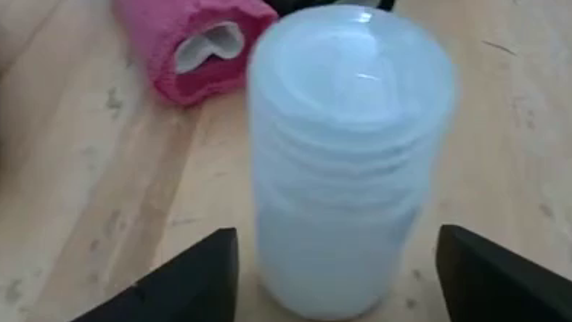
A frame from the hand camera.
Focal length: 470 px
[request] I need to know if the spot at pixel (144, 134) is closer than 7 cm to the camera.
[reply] No.
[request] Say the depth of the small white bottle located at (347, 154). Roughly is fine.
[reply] Depth: 7 cm.
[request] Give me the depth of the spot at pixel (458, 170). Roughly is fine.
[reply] The camera is 13 cm from the spot at pixel (458, 170).
